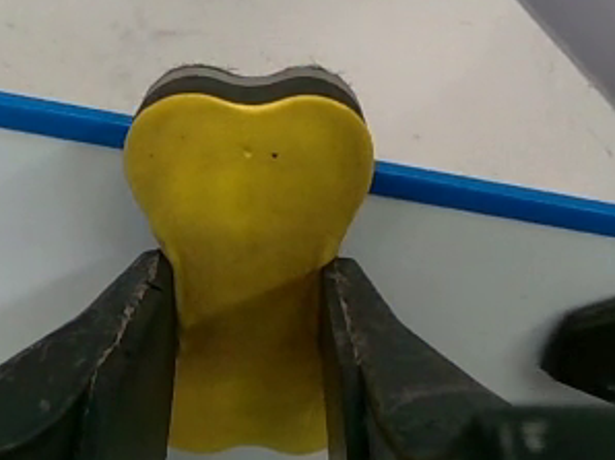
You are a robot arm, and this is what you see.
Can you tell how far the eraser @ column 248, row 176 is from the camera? approximately 12.8 centimetres
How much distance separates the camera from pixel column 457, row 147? approximately 45.3 centimetres
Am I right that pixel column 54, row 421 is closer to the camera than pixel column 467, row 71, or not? yes
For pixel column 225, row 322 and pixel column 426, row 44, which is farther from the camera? pixel column 426, row 44
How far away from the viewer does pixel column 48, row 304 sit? approximately 15.5 centimetres
